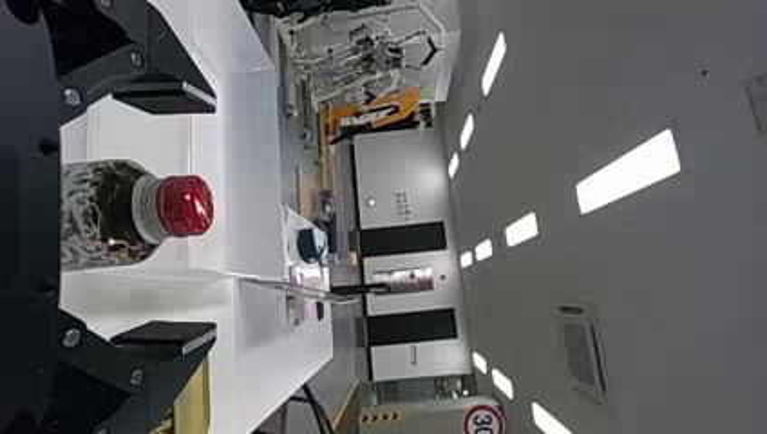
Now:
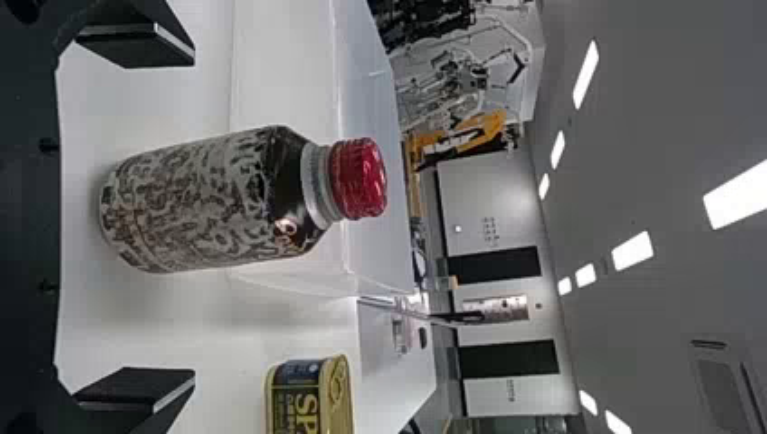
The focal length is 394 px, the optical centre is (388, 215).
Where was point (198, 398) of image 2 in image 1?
hidden
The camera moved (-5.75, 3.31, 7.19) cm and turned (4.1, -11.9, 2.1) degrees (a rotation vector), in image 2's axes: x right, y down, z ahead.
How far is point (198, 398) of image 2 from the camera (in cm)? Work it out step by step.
In image 1: hidden, so can't triangulate
Estimated depth ≈ 22.9 cm
